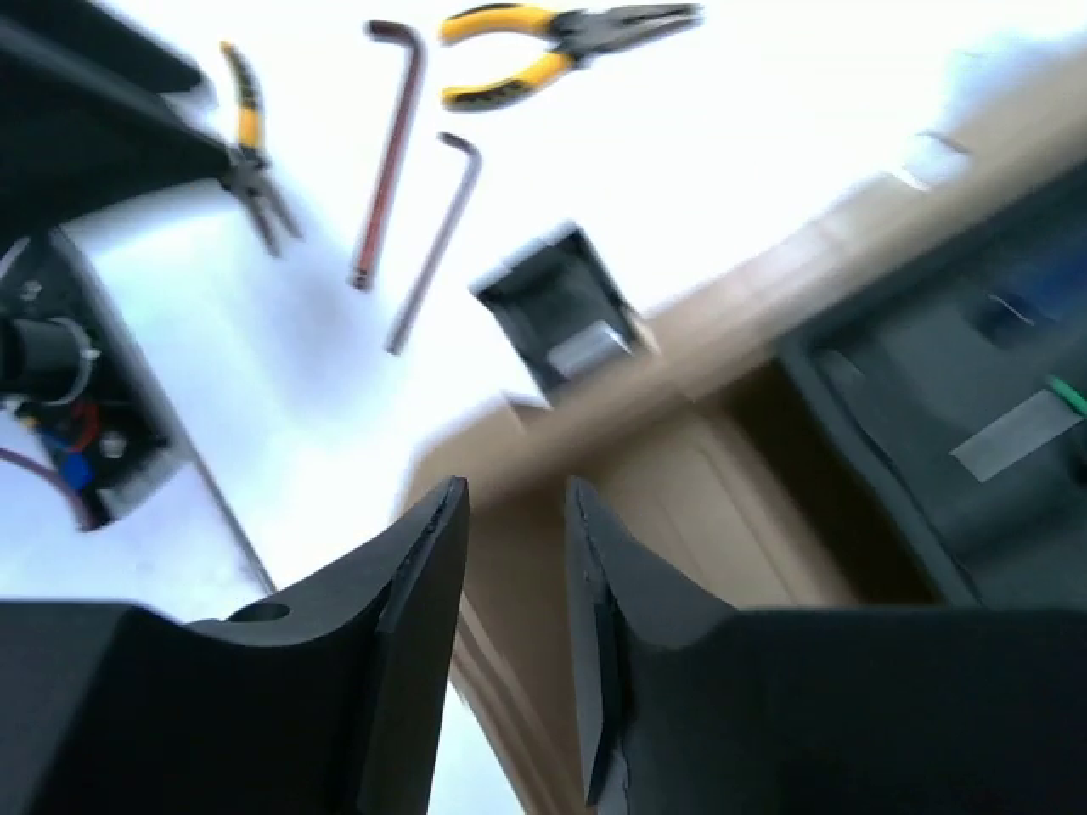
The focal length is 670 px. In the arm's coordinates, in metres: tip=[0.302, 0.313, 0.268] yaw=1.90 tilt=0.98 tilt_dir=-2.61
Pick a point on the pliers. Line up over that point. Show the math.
Pliers: at (583, 34)
Going straight down, the gripper lands at: (654, 472)
Gap right in the picture ≈ -0.039 m
Gap up in the picture ≈ 0.261 m
Picture right, in the arm's axes = (cos(yaw), sin(yaw)) = (cos(1.90), sin(1.90)) = (-0.323, 0.946)
Picture up, in the arm's axes = (-sin(yaw), cos(yaw)) = (-0.946, -0.323)
Move = gap right · picture right + gap up · picture up = -0.039 · (-0.323, 0.946) + 0.261 · (-0.946, -0.323) = (-0.234, -0.121) m
New position = tip + move = (0.302, 0.313) + (-0.234, -0.121) = (0.068, 0.192) m
Length of the move = √((-0.234)² + (-0.121)²) = 0.263 m
Lined up to begin with (within 0.02 m)? 0.263 ≥ 0.02, so no
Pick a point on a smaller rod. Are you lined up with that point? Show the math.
Smaller rod: at (413, 304)
Going straight down, the gripper lands at: (654, 472)
Gap right in the picture ≈ -0.156 m
Gap up in the picture ≈ 0.107 m
Picture right, in the arm's axes = (cos(yaw), sin(yaw)) = (cos(1.90), sin(1.90)) = (-0.323, 0.946)
Picture up, in the arm's axes = (-sin(yaw), cos(yaw)) = (-0.946, -0.323)
Move = gap right · picture right + gap up · picture up = -0.156 · (-0.323, 0.946) + 0.107 · (-0.946, -0.323) = (-0.051, -0.182) m
New position = tip + move = (0.302, 0.313) + (-0.051, -0.182) = (0.251, 0.131) m
Length of the move = √((-0.051)² + (-0.182)²) = 0.189 m
Lined up (within 0.02 m)? 0.189 ≥ 0.02, so no
